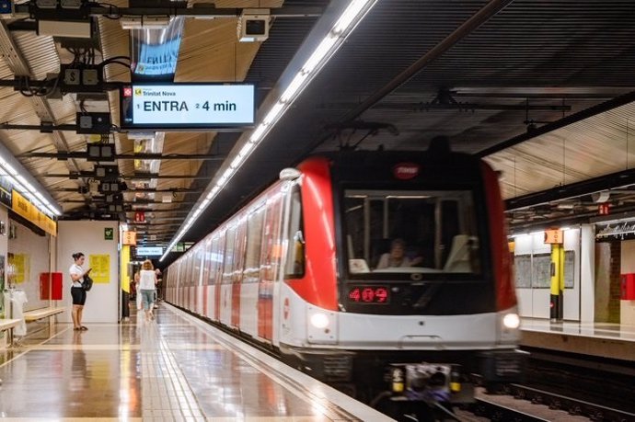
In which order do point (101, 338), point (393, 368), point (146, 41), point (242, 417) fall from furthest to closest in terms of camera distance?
point (101, 338), point (146, 41), point (393, 368), point (242, 417)

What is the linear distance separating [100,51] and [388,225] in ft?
14.7

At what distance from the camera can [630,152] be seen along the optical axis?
17.6 meters

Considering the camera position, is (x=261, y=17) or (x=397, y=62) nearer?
(x=261, y=17)

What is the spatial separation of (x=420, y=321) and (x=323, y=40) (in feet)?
9.11

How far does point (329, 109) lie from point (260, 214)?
494 centimetres

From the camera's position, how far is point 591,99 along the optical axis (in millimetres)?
15305

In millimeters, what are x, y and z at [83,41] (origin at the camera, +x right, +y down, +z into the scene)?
(-2650, -1916, 9703)

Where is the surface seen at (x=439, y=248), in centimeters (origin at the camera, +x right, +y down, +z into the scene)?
(119, 37, 838)

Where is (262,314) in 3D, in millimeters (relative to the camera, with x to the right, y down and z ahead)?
(-709, 1346, 11102)

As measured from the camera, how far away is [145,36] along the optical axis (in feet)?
30.9

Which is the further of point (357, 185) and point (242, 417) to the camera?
point (357, 185)

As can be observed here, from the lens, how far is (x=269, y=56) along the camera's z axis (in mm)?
11977

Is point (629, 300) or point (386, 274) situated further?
point (629, 300)

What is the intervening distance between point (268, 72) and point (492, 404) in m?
5.72

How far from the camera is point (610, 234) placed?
23.3 m

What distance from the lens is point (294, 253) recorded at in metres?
8.88

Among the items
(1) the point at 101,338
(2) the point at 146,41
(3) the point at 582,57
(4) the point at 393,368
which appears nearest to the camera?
(4) the point at 393,368

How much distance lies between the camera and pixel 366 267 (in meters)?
8.25

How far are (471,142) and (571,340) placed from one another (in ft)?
16.7

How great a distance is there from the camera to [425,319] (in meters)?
8.10

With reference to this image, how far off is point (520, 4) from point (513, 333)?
154 inches

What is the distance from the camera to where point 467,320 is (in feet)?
26.8
